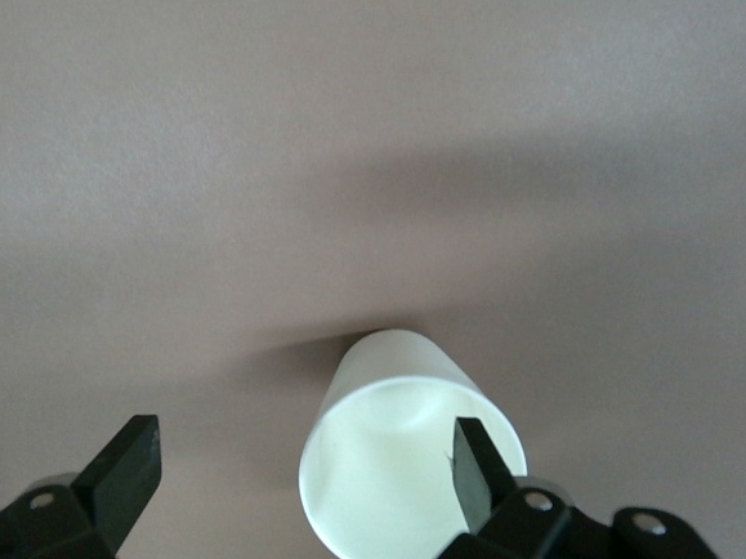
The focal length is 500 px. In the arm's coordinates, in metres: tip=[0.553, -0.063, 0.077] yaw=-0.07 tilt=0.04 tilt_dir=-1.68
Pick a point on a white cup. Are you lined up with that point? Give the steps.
White cup: at (378, 495)
Spot straight below the gripper: (306, 443)
Gap right in the picture ≈ 0.026 m
Gap up in the picture ≈ -0.042 m
Picture right, in the arm's axes = (cos(yaw), sin(yaw)) = (cos(-0.07), sin(-0.07)) = (0.998, -0.070)
Picture up, in the arm's axes = (-sin(yaw), cos(yaw)) = (0.070, 0.998)
Move = gap right × picture right + gap up × picture up = 0.026 × (0.998, -0.070) + (-0.042) × (0.070, 0.998) = (0.023, -0.044) m
Goal = tip + move = (0.553, -0.063) + (0.023, -0.044) = (0.576, -0.107) m
Distance to move = √(0.023² + (-0.044)²) = 0.050 m
Lined up (within 0.02 m)? 0.050 ≥ 0.02, so no
